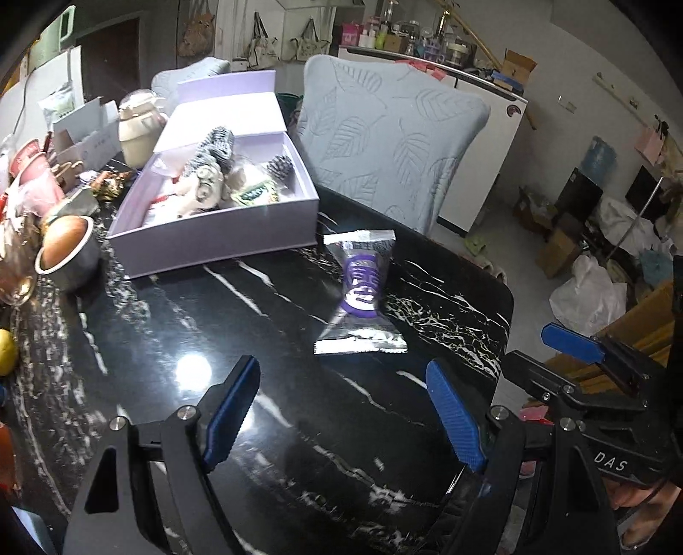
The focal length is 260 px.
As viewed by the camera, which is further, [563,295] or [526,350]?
[563,295]

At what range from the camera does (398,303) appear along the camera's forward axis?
245 millimetres

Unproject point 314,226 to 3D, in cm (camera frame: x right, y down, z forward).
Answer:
(-2.6, -6.4, 26.2)

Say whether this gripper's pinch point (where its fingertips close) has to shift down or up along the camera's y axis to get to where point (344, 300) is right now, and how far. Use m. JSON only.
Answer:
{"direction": "up", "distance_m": 0.026}

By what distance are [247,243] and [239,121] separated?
27.9 cm

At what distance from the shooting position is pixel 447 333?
231 mm

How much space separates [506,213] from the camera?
1975 mm

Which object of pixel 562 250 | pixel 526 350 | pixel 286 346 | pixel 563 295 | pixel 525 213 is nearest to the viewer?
pixel 286 346

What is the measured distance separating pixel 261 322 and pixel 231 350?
0.04 meters

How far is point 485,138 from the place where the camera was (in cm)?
110.0

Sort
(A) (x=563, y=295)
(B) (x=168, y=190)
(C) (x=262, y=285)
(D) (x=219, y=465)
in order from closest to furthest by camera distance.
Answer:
1. (D) (x=219, y=465)
2. (C) (x=262, y=285)
3. (B) (x=168, y=190)
4. (A) (x=563, y=295)

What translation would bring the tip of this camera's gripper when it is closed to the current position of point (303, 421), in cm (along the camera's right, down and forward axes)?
(-2.6, 5.9, 3.7)

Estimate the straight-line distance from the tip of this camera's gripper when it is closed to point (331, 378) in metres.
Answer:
0.07

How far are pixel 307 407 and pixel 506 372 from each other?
0.446 feet

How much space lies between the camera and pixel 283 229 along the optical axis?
252 millimetres

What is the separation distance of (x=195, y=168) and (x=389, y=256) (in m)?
0.24

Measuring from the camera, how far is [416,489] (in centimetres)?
14.1

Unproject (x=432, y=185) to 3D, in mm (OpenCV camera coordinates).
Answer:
(192, -215, 492)

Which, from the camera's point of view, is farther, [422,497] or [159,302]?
[159,302]

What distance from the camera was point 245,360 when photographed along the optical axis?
0.351 feet

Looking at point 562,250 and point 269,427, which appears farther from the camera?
point 562,250

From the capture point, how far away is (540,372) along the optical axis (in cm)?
10.5

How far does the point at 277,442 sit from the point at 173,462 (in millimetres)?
122

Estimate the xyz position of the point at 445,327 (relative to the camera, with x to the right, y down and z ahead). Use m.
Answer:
(0.100, 0.037, 0.235)

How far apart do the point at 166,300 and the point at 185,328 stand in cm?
4.1

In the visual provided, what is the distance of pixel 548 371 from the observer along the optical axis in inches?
4.01

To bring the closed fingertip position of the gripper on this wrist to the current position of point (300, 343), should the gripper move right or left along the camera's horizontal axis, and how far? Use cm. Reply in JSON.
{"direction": "left", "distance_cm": 3.2}
